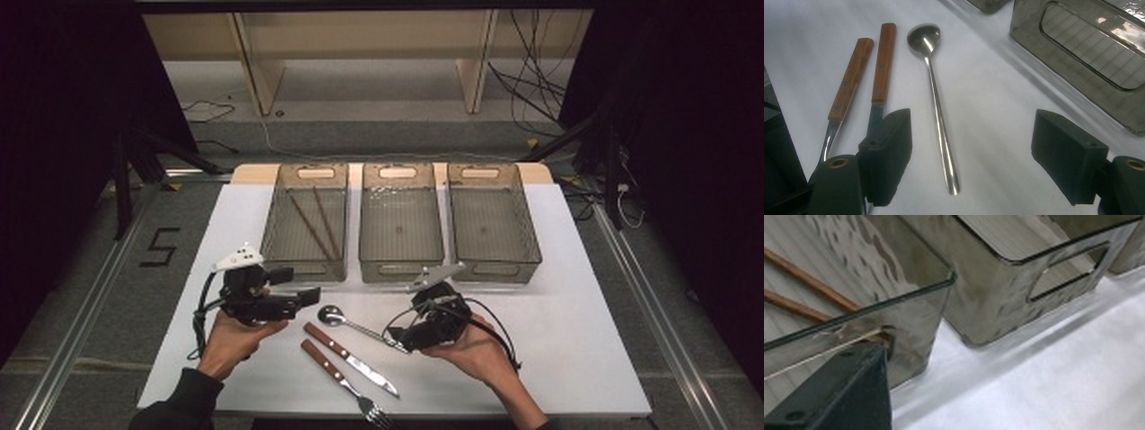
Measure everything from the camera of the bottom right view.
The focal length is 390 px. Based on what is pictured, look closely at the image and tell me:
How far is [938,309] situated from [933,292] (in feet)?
0.058

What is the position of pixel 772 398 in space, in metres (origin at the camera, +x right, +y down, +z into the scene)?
(-0.075, 0.032, 0.173)

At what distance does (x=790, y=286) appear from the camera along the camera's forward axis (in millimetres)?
260

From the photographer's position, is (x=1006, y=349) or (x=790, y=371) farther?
(x=1006, y=349)

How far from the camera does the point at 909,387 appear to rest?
0.231 meters

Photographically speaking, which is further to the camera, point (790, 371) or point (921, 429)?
point (921, 429)

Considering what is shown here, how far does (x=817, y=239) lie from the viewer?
295mm

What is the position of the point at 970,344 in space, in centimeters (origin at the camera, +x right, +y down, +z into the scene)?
(1.2, 1.4, 25.9)

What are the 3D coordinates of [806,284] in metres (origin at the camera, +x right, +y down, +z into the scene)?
(-0.091, -0.023, 0.259)

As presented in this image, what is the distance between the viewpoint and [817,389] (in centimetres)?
7.6

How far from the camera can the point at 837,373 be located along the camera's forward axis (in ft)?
0.270

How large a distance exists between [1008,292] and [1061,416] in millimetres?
85

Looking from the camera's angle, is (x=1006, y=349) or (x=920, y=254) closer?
(x=920, y=254)

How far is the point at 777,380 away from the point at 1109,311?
0.254m

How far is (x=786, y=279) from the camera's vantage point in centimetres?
26.3

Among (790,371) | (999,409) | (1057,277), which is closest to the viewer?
(790,371)

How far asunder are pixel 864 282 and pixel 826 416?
8.19 inches

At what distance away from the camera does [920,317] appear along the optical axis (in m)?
0.190

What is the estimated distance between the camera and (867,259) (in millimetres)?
252

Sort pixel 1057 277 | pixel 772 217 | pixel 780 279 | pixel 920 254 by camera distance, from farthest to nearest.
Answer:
pixel 1057 277 → pixel 772 217 → pixel 780 279 → pixel 920 254

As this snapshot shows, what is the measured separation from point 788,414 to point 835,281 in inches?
8.43

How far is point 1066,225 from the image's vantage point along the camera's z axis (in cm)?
34.3

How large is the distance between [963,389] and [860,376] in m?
0.161
